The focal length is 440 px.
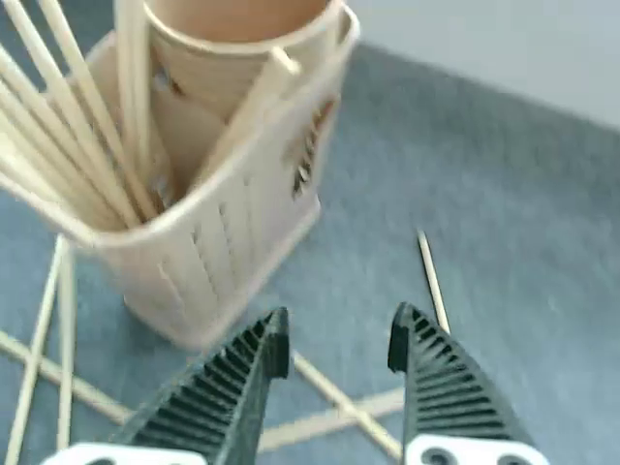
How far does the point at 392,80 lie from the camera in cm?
39.5

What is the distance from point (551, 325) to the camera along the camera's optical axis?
0.998 feet

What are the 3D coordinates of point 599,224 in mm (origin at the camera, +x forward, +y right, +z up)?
(347, 220, 7)

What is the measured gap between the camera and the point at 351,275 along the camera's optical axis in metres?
0.304

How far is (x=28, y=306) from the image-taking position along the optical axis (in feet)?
0.889

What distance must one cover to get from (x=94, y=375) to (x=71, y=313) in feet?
0.140

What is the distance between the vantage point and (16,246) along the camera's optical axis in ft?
0.941

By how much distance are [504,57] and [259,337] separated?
37.8 cm

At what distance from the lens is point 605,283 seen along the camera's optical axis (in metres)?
0.324

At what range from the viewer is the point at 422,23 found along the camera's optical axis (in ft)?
1.283

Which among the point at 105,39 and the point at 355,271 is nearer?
the point at 355,271

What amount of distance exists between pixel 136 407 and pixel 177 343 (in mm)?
41

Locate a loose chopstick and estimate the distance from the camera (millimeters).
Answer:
(433, 280), 307 millimeters

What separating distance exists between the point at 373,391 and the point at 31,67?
0.366 m

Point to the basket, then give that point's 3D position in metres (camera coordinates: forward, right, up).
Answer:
(223,227), at (0.195, -0.044, 0.003)

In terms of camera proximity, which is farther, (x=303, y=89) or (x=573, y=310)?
(x=573, y=310)

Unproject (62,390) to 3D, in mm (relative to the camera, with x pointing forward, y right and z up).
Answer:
(252, -149, -91)

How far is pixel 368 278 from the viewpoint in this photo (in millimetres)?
305

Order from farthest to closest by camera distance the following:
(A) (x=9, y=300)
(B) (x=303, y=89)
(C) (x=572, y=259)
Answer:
(C) (x=572, y=259), (A) (x=9, y=300), (B) (x=303, y=89)
